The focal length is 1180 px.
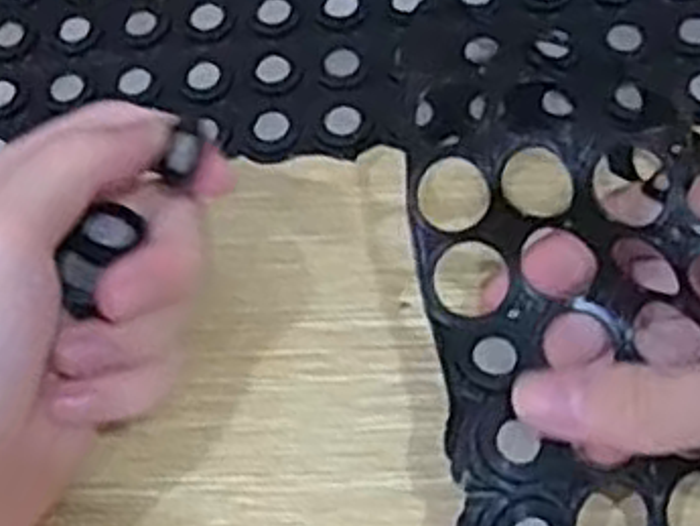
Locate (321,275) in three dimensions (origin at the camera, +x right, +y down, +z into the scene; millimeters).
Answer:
(-8, 4, 343)

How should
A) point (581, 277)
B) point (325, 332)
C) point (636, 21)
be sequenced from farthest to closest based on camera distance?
1. point (636, 21)
2. point (325, 332)
3. point (581, 277)

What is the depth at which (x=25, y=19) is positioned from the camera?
0.407m

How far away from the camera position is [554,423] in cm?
27.1

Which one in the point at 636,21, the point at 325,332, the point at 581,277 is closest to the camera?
the point at 581,277

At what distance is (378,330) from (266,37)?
114 millimetres

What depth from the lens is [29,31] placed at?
0.403m

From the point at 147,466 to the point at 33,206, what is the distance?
91mm

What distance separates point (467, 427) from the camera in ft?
0.921

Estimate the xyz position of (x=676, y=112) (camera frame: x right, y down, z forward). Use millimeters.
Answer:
(99, -45, 353)

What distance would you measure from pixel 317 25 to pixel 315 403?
0.133 m

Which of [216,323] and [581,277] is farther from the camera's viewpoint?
[216,323]

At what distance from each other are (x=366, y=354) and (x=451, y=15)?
0.122 metres

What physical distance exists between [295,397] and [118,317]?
0.063 metres

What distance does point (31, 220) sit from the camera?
26.0 centimetres

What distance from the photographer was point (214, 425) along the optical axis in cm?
32.4

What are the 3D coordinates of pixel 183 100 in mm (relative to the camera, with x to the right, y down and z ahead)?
(-53, -52, 380)

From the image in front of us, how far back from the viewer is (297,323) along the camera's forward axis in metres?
0.336

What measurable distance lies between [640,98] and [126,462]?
18.5 centimetres

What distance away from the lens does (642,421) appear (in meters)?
0.257

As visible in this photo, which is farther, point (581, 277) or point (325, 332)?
point (325, 332)

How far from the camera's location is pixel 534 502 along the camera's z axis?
0.276 m
